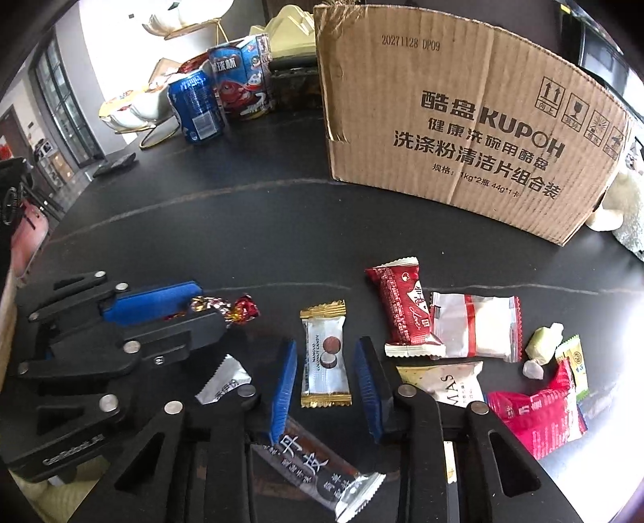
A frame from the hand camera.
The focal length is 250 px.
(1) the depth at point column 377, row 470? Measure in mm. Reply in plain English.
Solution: Point column 377, row 470 sits about 97 millimetres away.
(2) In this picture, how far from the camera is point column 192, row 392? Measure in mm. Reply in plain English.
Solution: I'd estimate 125 millimetres.
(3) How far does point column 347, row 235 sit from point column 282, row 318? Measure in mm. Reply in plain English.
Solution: Around 75 millimetres, point to point.
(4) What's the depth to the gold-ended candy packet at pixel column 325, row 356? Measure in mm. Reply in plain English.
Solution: That's 122 millimetres.
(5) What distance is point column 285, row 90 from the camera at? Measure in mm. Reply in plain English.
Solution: Close to 282 millimetres.
